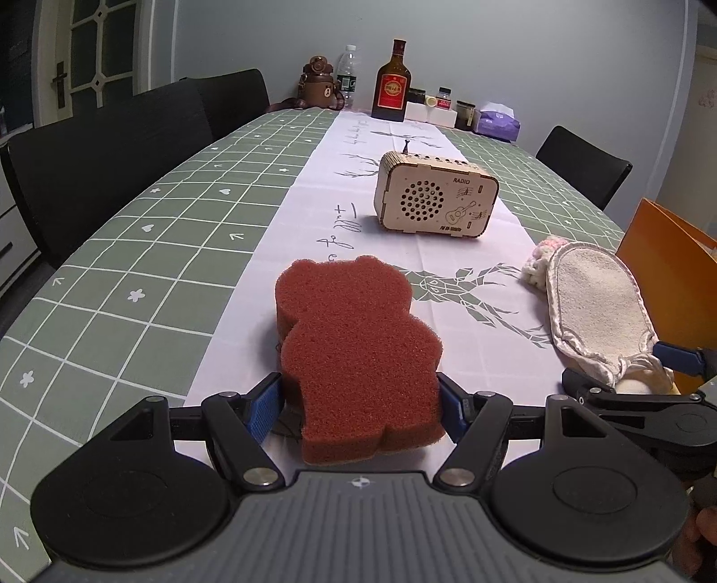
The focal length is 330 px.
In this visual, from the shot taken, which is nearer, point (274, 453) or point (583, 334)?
point (274, 453)

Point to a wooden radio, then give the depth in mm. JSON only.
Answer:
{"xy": [435, 197], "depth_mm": 296}

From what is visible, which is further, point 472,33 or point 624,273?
point 472,33

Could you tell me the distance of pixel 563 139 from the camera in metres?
0.79

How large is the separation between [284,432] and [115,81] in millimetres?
1615

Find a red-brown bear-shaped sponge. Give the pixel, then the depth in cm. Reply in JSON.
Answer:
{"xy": [354, 345], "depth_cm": 14.0}

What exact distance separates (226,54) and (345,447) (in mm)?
1219

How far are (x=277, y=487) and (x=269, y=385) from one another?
0.07 m

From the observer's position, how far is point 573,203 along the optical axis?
0.54 metres

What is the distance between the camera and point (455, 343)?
0.694 ft

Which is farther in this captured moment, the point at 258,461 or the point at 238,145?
the point at 238,145

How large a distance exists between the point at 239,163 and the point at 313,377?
1.341 ft

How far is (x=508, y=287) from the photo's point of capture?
0.27 meters

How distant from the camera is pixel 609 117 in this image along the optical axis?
0.89 m

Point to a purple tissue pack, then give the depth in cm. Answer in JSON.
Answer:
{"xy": [497, 121], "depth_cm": 90.5}

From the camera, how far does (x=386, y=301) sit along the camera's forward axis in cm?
16.1

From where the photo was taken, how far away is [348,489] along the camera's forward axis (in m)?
0.06

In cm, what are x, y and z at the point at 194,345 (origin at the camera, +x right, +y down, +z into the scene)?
(-9.9, 2.8, 18.1)

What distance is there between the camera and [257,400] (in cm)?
10.7

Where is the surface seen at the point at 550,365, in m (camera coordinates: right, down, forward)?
(0.133, 0.047, 0.205)
